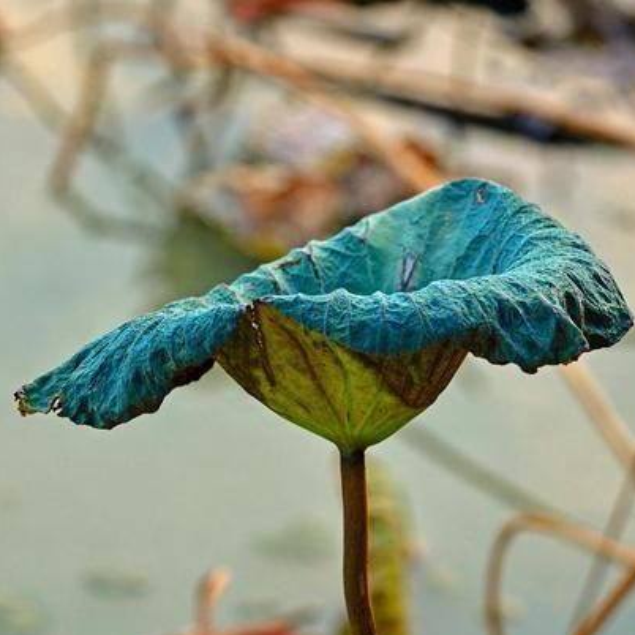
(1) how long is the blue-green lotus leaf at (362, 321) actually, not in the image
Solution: Probably 1.4 feet.
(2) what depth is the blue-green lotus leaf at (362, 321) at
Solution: Roughly 6.4 feet.
